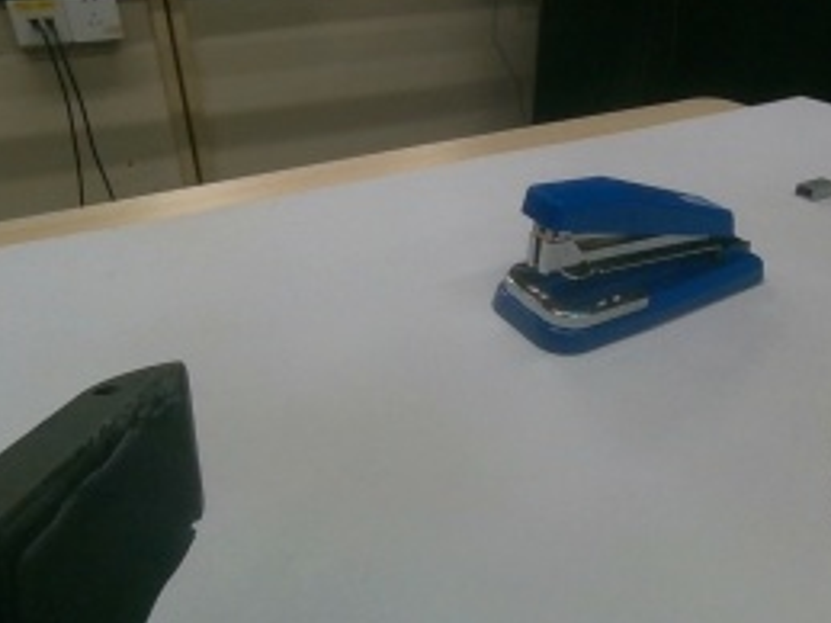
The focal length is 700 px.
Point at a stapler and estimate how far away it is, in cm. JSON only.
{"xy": [640, 255], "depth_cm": 31.4}
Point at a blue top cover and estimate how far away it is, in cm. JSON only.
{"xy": [588, 207], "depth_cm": 28.0}
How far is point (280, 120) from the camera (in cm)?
153.7
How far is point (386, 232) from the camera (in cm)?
38.9
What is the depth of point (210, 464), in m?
0.238
